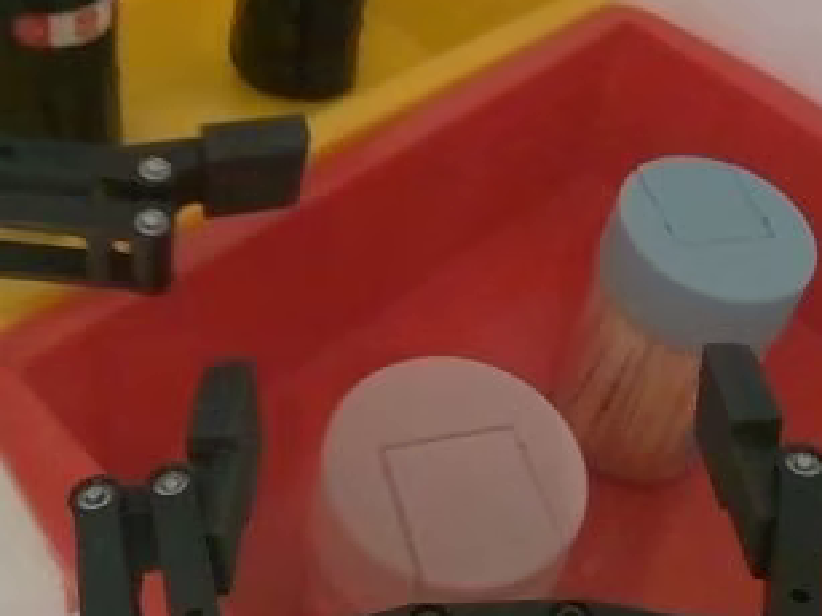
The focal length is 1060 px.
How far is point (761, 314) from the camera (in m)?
0.237
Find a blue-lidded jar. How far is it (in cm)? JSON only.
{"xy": [710, 287], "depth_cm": 23.5}
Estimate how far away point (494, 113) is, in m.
0.306
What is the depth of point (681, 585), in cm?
26.6
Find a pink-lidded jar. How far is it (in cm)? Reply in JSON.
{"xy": [448, 488], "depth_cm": 18.4}
